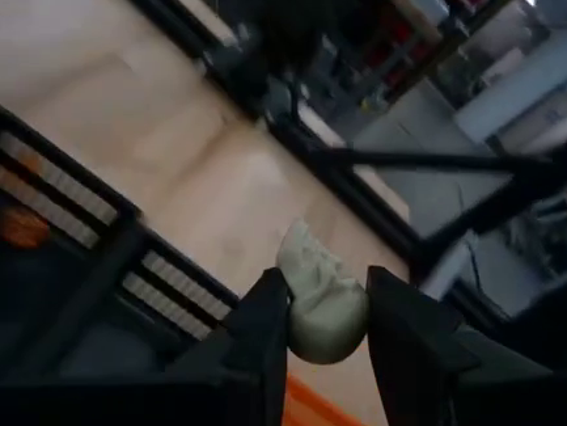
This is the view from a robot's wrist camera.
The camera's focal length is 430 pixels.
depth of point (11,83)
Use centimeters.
It's 34.1 cm away.
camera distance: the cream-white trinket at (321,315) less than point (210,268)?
Yes.
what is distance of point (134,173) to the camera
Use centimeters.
Roughly 37.5 cm.
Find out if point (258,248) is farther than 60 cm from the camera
No.
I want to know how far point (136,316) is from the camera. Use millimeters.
Roughly 296 mm.
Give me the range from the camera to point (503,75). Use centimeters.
399.6 cm from the camera.
